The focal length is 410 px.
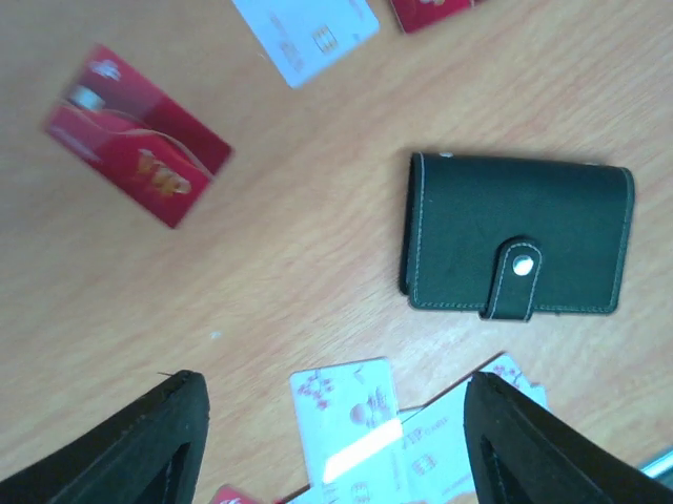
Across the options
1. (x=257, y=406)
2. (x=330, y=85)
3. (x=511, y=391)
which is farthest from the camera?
(x=257, y=406)

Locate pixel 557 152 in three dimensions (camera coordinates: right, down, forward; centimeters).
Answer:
(11.5, -4.9, 20.9)

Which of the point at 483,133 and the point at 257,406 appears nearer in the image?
the point at 483,133

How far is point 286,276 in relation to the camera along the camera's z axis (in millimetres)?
219

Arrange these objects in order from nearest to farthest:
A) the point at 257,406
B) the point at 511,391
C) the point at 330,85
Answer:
the point at 511,391, the point at 330,85, the point at 257,406

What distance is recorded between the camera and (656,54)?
202mm

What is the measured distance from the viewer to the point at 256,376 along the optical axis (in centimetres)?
22.6

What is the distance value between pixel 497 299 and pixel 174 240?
0.168 meters

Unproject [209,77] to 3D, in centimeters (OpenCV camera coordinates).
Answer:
(-6.2, -8.6, 20.6)

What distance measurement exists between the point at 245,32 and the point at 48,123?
0.111 m

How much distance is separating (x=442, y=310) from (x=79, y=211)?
195 mm

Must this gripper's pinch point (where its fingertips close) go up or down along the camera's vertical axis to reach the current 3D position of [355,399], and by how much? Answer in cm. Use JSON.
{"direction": "down", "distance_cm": 4.9}

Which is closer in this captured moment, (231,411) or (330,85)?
(330,85)

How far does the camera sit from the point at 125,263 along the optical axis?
0.716ft

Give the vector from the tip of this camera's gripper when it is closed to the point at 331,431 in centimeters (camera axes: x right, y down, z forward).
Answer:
(-0.1, 6.8, 13.4)

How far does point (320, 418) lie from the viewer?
0.749ft

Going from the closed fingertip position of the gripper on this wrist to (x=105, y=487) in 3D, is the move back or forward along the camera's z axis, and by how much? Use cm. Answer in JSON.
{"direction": "back", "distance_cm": 3.4}

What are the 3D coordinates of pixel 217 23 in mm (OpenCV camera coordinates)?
(-57, -112, 202)

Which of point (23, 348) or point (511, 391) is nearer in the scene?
point (511, 391)

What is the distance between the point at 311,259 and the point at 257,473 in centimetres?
12.8

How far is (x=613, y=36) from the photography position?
0.201 metres

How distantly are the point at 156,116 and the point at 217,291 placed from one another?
0.095m

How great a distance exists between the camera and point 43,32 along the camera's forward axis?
203 mm

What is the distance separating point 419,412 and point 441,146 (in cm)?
14.4

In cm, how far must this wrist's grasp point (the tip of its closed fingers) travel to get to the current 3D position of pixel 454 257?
12.4

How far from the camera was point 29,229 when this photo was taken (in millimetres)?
216

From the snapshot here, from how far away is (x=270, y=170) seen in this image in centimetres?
21.1
